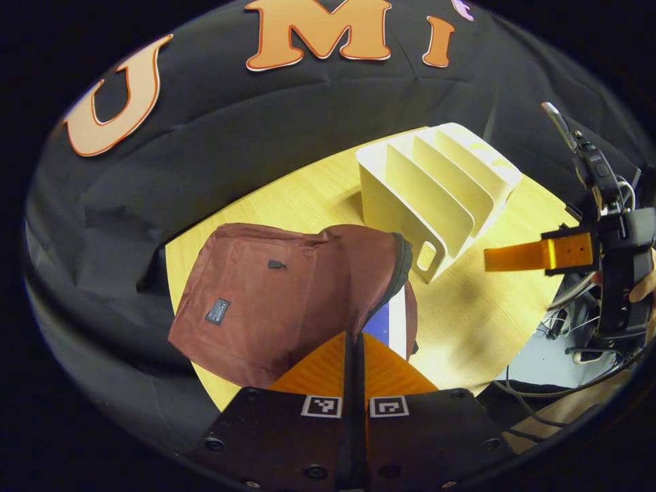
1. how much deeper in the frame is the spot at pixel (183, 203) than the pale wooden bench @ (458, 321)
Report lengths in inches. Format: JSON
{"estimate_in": 6.0}
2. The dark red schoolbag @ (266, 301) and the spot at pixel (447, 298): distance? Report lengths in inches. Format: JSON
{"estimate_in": 12.8}
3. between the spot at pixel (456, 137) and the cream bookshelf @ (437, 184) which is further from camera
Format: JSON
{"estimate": "spot at pixel (456, 137)"}
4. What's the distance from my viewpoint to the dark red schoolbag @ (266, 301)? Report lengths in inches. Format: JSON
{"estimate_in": 13.6}
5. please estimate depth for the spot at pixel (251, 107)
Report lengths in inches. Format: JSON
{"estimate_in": 14.6}
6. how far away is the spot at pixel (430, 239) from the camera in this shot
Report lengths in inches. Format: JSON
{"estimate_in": 11.6}
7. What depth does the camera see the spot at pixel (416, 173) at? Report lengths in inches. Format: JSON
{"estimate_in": 14.1}
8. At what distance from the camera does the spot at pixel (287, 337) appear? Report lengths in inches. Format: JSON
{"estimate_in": 12.2}
